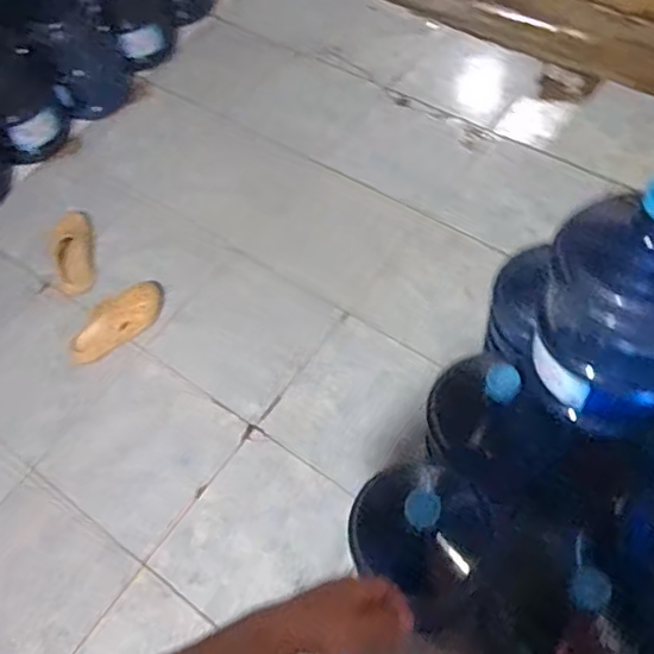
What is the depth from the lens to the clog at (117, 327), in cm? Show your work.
Edges: (70, 348), (163, 292)
True size parallel to the image plane ≈ 29.2 cm
Size in the image = √((163 − 70)² + (348 − 292)²) = 109 px
Focal length ≈ 680 px
Depth = focal length × true size / size in the image = 680 × 29.2 / 109 = 182.2 cm
